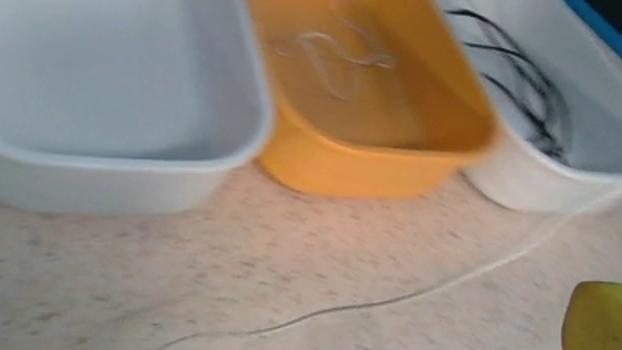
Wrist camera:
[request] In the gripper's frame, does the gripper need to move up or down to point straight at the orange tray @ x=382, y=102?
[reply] down
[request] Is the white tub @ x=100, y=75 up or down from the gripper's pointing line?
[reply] down
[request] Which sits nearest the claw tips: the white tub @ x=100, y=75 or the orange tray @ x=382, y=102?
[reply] the white tub
